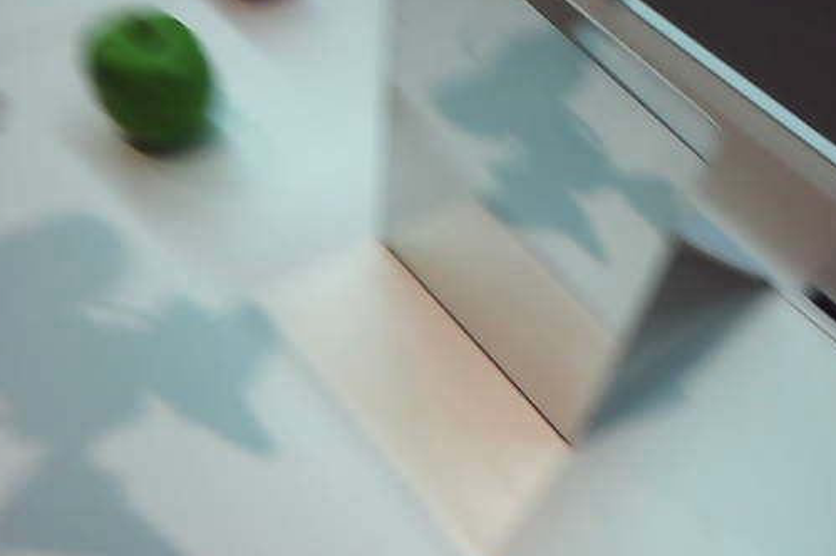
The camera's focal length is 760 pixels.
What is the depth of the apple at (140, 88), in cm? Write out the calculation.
Real size ≈ 7.7 cm
Edge pixels: (102, 108), (207, 55)
Size in pixels = √((207 - 102)² + (108 - 55)²) = 118 px
Depth = focal length × real size / size in pixels = 760 × 7.7 / 118 = 49.6 cm
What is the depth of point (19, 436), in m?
0.426
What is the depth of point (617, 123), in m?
0.319
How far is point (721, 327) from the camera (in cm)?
53.9
